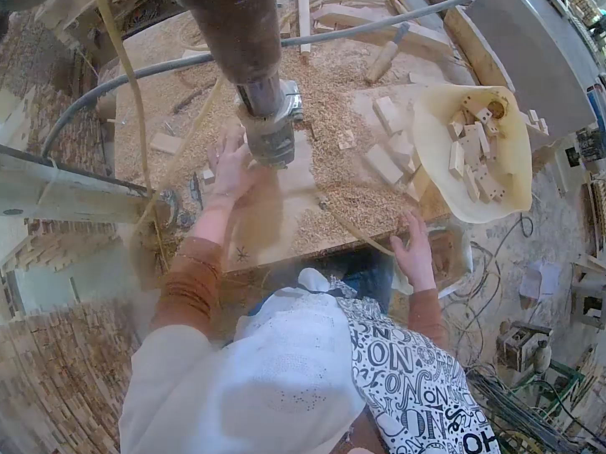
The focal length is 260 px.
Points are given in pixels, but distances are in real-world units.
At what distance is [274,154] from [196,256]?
210 mm

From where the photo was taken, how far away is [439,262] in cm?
109.0

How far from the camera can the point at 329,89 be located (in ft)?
1.817

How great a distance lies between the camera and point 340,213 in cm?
54.6

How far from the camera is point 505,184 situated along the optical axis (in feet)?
1.891

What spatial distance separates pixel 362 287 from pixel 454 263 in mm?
571

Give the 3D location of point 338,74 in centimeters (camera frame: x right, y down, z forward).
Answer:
(9.6, -39.7, 58.2)

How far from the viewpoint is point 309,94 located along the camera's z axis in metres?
0.540

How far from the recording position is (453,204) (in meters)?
0.502

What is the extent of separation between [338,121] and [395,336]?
1.524 ft

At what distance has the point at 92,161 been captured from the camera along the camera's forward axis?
47.19 inches

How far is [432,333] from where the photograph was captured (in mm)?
1433

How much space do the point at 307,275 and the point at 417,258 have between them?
0.228 m

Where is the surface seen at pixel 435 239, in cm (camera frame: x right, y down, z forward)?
(59.1, 6.2, 104.0)

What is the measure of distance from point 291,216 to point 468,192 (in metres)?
0.462

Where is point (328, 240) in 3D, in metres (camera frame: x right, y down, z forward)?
(0.055, 0.030, 0.552)

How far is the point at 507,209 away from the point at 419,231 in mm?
373

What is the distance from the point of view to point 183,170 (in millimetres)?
533
